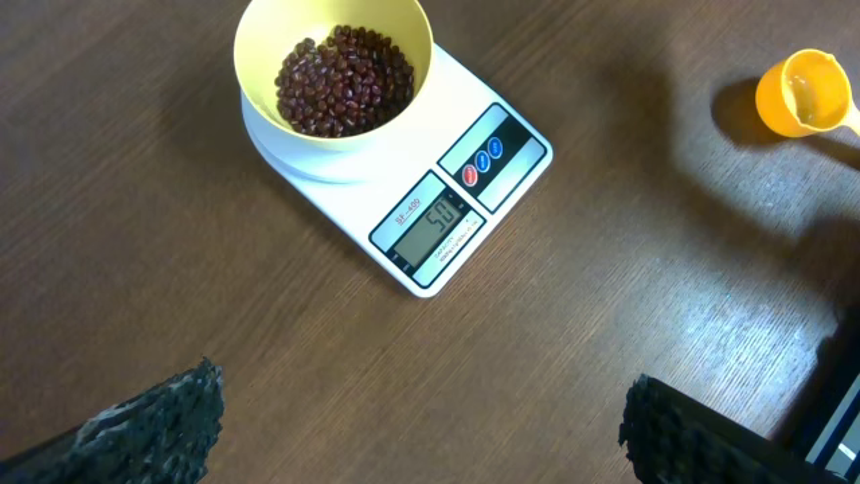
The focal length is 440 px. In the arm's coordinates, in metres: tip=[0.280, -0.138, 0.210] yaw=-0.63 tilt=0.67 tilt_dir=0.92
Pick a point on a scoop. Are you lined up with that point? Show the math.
Scoop: at (806, 93)
Spot straight below the gripper: (423, 357)
Offset right in the image ≈ 0.303 m
Offset up in the image ≈ 0.205 m
Image right, in the arm's axes = (cos(yaw), sin(yaw)) = (cos(-0.63), sin(-0.63)) = (0.808, -0.589)
Image up, in the arm's axes = (-sin(yaw), cos(yaw)) = (0.589, 0.808)
Move = offset right × image right + offset up × image up = 0.303 × (0.808, -0.589) + 0.205 × (0.589, 0.808) = (0.366, -0.013) m
Target = tip + move = (0.280, -0.138) + (0.366, -0.013) = (0.646, -0.151) m
Length of the move = √(0.366² + (-0.013)²) = 0.366 m
Lined up (within 0.02 m)? 0.366 ≥ 0.02, so no
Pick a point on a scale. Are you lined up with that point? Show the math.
Scale: at (518, 160)
Spot straight below the gripper: (423, 357)
Offset right in the image ≈ 0.068 m
Offset up in the image ≈ 0.142 m
Image right, in the arm's axes = (cos(yaw), sin(yaw)) = (cos(-0.63), sin(-0.63)) = (0.808, -0.589)
Image up, in the arm's axes = (-sin(yaw), cos(yaw)) = (0.589, 0.808)
Move = offset right × image right + offset up × image up = 0.068 × (0.808, -0.589) + 0.142 × (0.589, 0.808) = (0.139, 0.075) m
Target = tip + move = (0.280, -0.138) + (0.139, 0.075) = (0.419, -0.063) m
Length of the move = √(0.139² + 0.075²) = 0.158 m
Lined up (within 0.02 m)? 0.158 ≥ 0.02, so no
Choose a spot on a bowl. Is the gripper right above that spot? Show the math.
Bowl: at (258, 61)
Spot straight below the gripper: (423, 357)
Offset right in the image ≈ -0.108 m
Offset up in the image ≈ 0.186 m
Image right, in the arm's axes = (cos(yaw), sin(yaw)) = (cos(-0.63), sin(-0.63)) = (0.808, -0.589)
Image up, in the arm's axes = (-sin(yaw), cos(yaw)) = (0.589, 0.808)
Move = offset right × image right + offset up × image up = -0.108 × (0.808, -0.589) + 0.186 × (0.589, 0.808) = (0.022, 0.214) m
Target = tip + move = (0.280, -0.138) + (0.022, 0.214) = (0.302, 0.076) m
Length of the move = √(0.022² + 0.214²) = 0.215 m
Lined up (within 0.02 m)? 0.215 ≥ 0.02, so no
